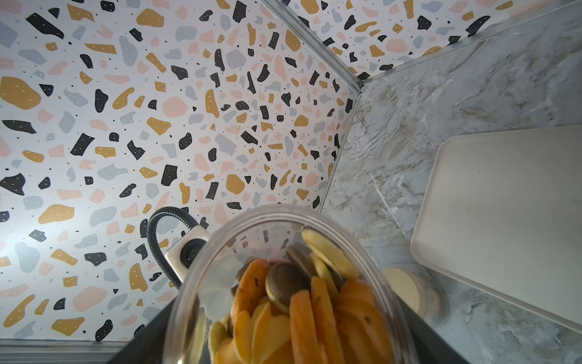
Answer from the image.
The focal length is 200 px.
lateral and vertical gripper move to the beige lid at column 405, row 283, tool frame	0.19 m to the right, 0.20 m down
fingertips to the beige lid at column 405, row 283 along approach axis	0.16 m
